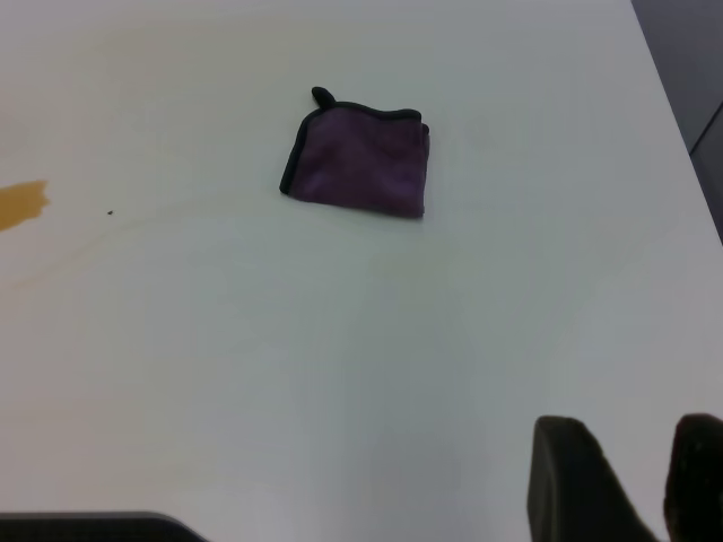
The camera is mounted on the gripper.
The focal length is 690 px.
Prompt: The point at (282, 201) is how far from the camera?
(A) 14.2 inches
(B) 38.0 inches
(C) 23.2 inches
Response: (C) 23.2 inches

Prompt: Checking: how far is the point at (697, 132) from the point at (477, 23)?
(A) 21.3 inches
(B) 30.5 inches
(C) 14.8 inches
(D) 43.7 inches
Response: (A) 21.3 inches

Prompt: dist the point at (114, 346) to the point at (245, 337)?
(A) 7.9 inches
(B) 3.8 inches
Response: (B) 3.8 inches

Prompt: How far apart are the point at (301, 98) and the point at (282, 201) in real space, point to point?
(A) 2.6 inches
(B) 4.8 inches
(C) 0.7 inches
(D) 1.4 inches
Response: (B) 4.8 inches

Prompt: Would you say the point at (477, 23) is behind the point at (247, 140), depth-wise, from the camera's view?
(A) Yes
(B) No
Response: (A) Yes

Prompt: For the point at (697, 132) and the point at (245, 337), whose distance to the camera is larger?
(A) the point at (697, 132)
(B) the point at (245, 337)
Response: (A) the point at (697, 132)

